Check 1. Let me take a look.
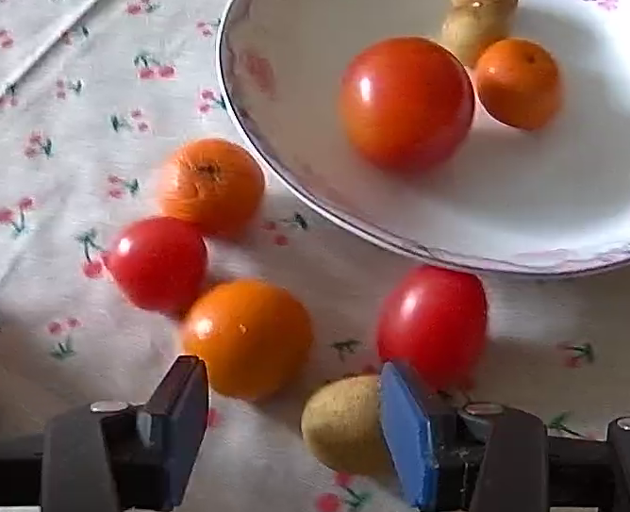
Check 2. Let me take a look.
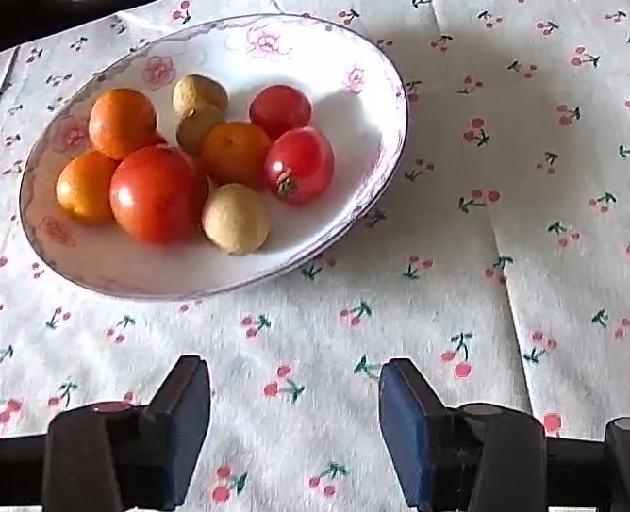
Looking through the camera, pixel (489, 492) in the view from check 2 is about 77 mm away.
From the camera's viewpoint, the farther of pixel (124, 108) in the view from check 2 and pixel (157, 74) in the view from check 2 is pixel (157, 74) in the view from check 2.
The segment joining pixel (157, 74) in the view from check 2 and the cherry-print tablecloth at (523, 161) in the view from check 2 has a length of 199 mm.
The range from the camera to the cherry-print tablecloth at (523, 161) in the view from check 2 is 305 mm.
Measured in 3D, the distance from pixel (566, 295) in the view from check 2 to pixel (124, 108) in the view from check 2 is 200 mm.
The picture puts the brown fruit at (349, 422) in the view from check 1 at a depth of 172 mm.
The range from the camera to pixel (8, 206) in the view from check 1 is 233 mm.
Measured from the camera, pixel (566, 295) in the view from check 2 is 258 mm away.
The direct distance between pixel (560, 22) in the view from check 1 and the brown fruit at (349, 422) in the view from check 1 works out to 193 mm.
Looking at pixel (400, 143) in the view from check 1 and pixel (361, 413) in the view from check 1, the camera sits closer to pixel (361, 413) in the view from check 1.
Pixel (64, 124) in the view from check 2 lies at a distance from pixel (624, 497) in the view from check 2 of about 330 mm.
